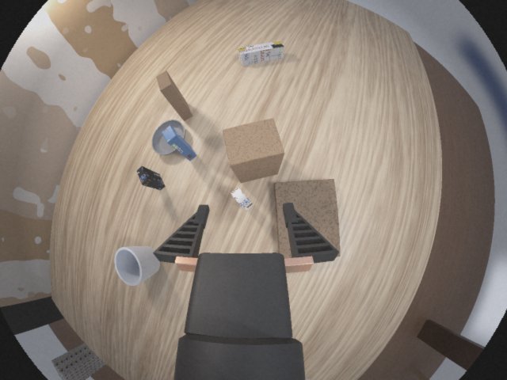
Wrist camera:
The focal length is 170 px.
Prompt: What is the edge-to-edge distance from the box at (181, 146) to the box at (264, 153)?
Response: 7 cm

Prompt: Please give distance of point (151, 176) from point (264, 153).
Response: 20 cm

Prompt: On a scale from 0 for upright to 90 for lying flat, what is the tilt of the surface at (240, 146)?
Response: 90°

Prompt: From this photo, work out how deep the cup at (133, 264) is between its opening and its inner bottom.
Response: 6 cm

